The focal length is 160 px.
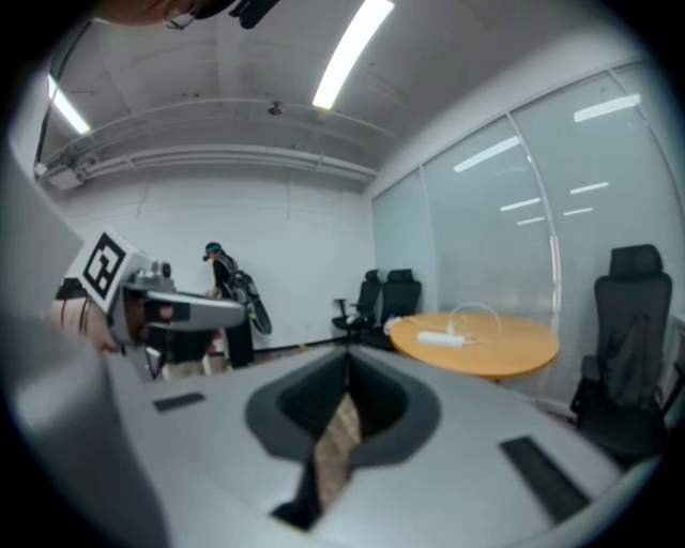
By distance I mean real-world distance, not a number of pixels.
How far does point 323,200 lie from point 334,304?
1699 mm

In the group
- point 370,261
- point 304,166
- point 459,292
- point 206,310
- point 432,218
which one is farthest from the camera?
point 370,261

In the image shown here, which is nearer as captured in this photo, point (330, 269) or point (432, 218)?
point (432, 218)

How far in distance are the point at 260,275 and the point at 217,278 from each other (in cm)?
64.0

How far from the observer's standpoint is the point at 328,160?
6.515 feet

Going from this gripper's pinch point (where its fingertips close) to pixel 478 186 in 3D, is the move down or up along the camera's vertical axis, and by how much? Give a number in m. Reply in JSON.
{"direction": "up", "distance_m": 0.772}

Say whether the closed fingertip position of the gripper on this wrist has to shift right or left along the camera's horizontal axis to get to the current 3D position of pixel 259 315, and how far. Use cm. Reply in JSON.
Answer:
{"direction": "left", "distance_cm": 104.1}

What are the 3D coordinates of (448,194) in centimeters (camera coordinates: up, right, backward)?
(75.0, 101.9, -136.3)

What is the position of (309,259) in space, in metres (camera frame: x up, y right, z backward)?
(0.149, -0.554, -2.380)

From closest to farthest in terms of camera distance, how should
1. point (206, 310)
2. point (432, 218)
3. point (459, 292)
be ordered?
point (206, 310) < point (459, 292) < point (432, 218)

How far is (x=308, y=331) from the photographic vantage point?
2.313 metres

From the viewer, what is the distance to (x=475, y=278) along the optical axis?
3.871ft

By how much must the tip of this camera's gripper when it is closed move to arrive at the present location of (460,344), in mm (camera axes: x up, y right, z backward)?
(-283, 519, -490)

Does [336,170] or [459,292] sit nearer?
[459,292]

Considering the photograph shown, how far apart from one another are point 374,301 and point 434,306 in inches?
32.91

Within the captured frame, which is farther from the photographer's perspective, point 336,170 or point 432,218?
point 336,170

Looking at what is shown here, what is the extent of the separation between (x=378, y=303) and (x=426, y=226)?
121.2cm

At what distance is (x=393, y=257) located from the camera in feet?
7.223

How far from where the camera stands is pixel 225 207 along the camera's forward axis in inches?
76.03

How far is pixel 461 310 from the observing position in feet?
4.256

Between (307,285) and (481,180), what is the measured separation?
7.855 ft

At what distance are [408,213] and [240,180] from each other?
2500mm

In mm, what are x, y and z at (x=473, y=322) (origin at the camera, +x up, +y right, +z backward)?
(-361, 858, -894)

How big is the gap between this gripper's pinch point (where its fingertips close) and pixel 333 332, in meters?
2.553

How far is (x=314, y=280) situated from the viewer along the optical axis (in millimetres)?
2385

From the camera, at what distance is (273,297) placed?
7.037 feet

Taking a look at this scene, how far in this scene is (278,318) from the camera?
2150 millimetres
